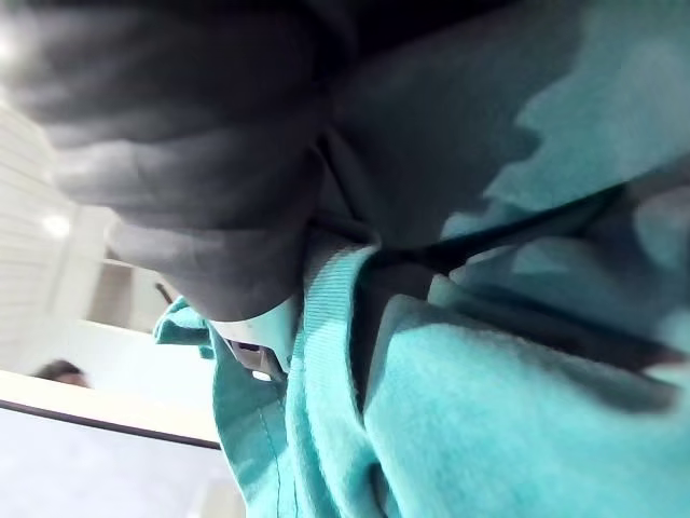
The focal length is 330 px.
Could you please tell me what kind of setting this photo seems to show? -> A bright indoor room
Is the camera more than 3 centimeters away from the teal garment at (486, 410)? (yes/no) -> Yes
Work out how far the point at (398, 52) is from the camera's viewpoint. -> ~6.2 centimeters
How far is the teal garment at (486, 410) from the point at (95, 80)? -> ~6.9 centimeters
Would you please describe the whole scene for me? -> Teal fabric with a ribbed band fills much of the view, close to the camera, with a wrinkled dark grey covering above it. A white and dark device-like part pokes out between them. In the background is a bright room with pale walls, ceiling lights and the top of someone's dark-haired head.
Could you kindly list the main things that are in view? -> Teal fabric, a dark grey wrinkled covering, a white and dark device-like part, ceiling lights, and the top of a dark-haired head
